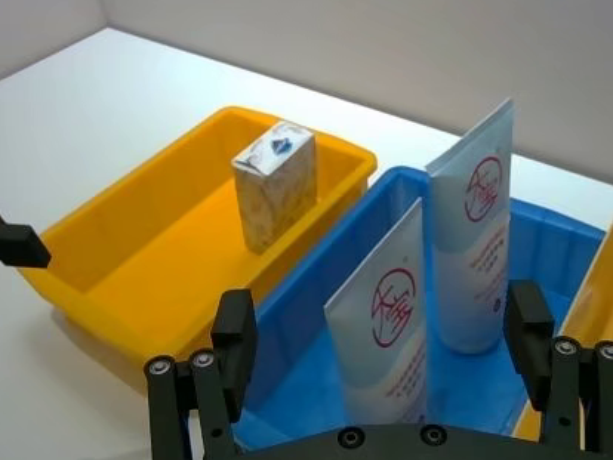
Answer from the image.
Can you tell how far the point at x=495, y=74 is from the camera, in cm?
50.9 cm
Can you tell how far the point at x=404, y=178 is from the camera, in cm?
45.6 cm
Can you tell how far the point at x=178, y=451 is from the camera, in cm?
13.5 cm
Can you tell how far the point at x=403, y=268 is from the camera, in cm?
25.7 cm
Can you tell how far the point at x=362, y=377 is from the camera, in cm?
26.2 cm
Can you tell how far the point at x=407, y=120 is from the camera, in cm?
62.7 cm
